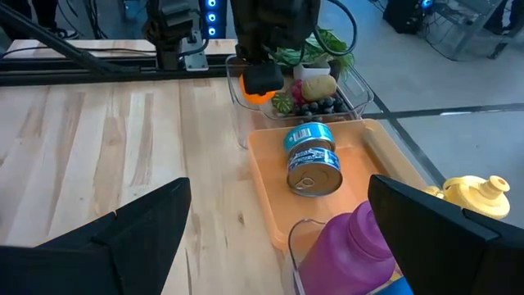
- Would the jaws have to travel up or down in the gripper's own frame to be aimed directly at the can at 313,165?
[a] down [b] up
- [a]
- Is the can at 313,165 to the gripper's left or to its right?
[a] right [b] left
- [a]
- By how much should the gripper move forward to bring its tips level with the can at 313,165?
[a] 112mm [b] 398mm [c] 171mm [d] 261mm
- [d]
